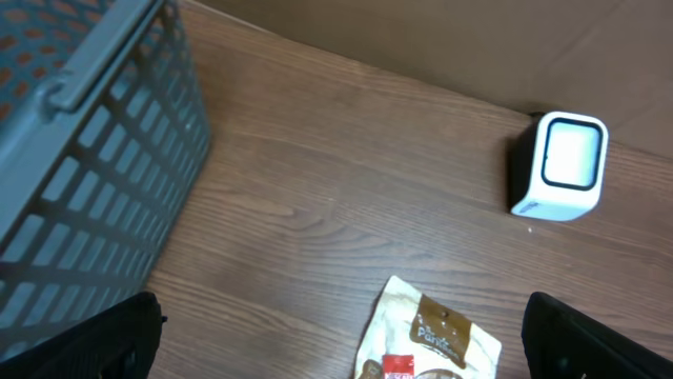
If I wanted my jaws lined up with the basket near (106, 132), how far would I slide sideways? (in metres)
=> 0.147 left
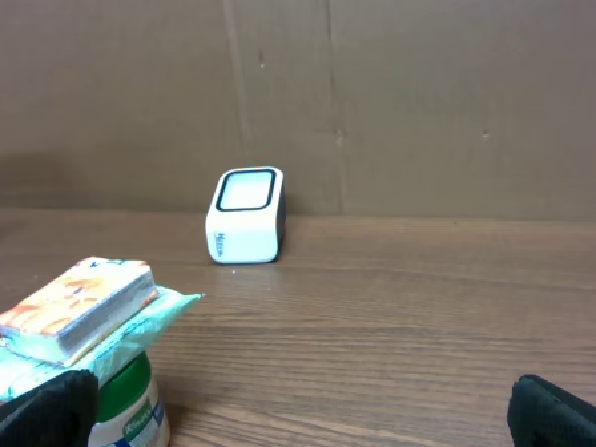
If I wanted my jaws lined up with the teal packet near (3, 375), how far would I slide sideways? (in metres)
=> 0.163 left
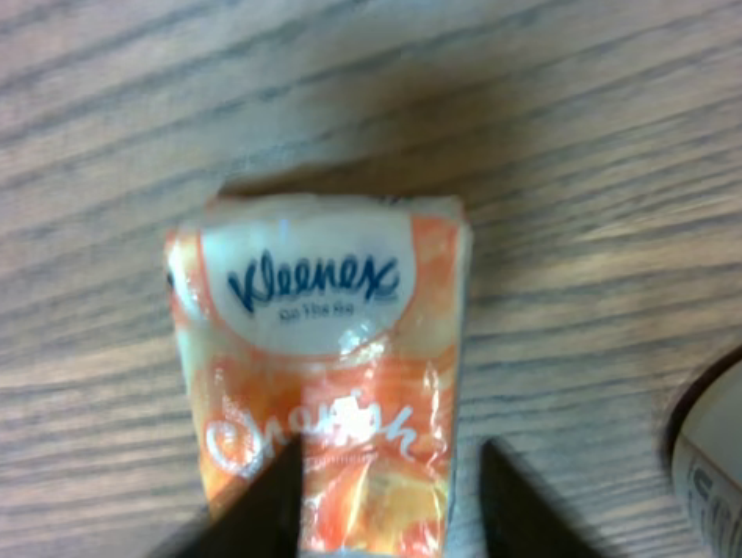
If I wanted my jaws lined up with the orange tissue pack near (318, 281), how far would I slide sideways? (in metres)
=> 0.013 left
